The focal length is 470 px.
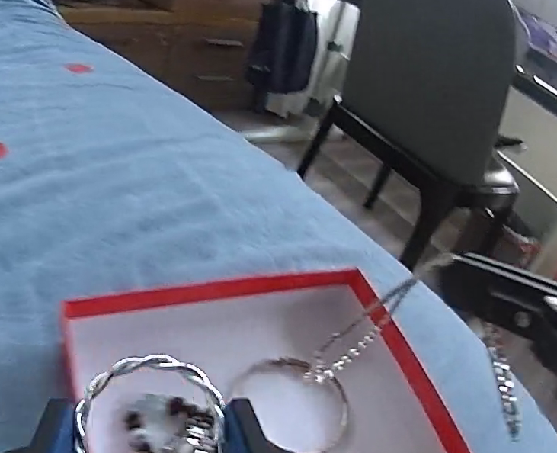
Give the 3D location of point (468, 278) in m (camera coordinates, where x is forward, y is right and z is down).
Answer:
(0.158, 0.069, 0.016)

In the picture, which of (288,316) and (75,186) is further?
(75,186)

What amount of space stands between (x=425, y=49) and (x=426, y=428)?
826 millimetres

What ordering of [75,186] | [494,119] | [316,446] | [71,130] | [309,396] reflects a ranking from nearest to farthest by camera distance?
[316,446], [309,396], [75,186], [71,130], [494,119]

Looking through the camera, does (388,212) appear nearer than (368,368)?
No

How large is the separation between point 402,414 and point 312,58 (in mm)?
1633

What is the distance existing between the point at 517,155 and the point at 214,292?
4.677ft

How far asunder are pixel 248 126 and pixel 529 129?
1.074 m

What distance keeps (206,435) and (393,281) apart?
24.4 cm

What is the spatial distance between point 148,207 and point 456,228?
157.0 centimetres

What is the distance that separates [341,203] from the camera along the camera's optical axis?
62.85 inches

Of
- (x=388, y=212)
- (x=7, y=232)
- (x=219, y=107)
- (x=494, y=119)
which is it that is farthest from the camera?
(x=219, y=107)

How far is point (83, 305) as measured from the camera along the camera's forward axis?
23.6cm

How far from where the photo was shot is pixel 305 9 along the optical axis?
5.601ft

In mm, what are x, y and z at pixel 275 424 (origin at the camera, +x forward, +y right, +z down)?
(255, 2, 113)

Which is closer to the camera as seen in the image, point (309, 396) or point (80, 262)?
point (309, 396)

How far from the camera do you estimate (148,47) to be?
154.1 cm

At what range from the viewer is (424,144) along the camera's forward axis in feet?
3.193

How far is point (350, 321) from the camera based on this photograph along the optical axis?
331 mm

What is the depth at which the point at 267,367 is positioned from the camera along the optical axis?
0.936 feet

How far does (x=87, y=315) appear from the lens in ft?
0.790

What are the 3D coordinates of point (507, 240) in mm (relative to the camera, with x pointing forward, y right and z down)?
(1266, 685, 19)

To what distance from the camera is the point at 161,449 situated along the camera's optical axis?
0.215 meters
